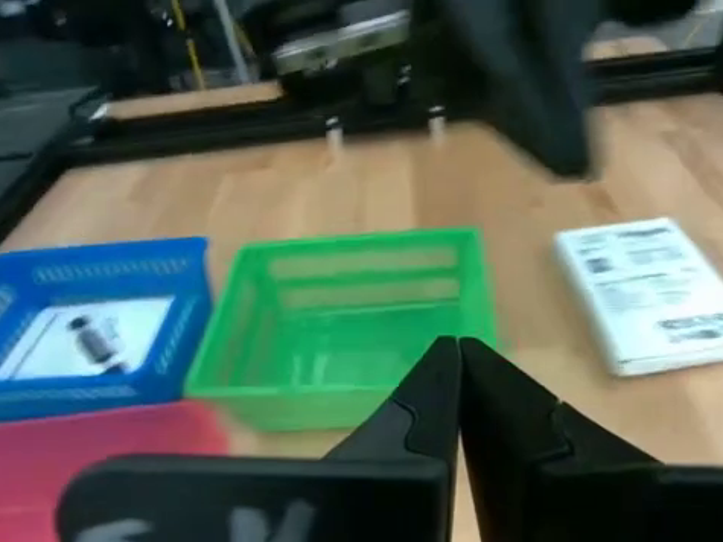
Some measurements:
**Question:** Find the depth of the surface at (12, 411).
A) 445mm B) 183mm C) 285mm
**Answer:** C)

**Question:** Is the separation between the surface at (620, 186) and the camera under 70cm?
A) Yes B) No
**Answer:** A)

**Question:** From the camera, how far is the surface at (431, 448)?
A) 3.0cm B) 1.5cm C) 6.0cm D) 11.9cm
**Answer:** C)

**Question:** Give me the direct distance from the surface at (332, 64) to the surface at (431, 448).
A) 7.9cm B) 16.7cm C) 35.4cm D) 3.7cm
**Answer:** B)

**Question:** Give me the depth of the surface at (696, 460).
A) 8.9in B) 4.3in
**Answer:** A)

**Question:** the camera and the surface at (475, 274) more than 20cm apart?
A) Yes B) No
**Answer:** A)

